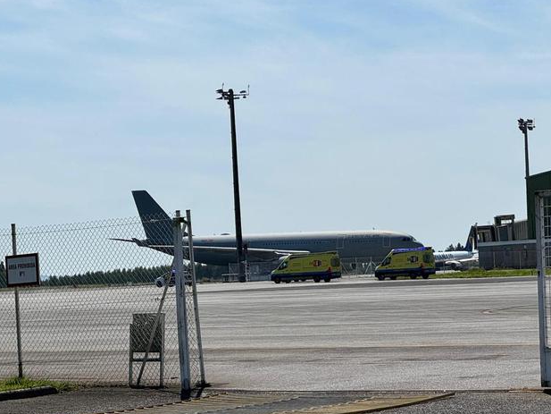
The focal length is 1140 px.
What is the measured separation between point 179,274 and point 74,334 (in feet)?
35.9

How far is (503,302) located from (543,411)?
19.1m

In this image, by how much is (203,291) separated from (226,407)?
43.6 m

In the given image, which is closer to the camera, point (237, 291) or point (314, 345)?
point (314, 345)

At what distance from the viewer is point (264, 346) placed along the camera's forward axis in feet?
62.0

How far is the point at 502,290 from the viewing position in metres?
36.6

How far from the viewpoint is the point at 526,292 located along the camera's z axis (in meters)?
33.3

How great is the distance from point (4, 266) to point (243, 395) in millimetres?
4410

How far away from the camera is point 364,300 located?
112 ft

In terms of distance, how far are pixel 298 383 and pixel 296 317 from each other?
13.5 m

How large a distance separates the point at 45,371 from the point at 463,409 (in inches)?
292

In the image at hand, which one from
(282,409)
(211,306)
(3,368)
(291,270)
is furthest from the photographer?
(291,270)

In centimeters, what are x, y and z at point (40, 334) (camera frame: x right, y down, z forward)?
(-480, 261, 2324)

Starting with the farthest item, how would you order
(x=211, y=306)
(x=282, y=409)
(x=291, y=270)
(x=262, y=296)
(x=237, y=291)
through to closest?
(x=291, y=270), (x=237, y=291), (x=262, y=296), (x=211, y=306), (x=282, y=409)

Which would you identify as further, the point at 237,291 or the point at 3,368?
the point at 237,291

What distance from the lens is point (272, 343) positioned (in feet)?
63.5

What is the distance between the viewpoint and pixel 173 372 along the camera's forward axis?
15.1m

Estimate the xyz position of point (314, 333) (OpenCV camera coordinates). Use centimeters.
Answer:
(74, 237, 2147)

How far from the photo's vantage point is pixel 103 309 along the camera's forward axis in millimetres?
14685

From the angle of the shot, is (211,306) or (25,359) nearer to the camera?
(25,359)

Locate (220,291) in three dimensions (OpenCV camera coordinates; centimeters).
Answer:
(-256, 388, 5261)

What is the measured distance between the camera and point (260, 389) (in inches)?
506

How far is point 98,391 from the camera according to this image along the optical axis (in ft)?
43.5
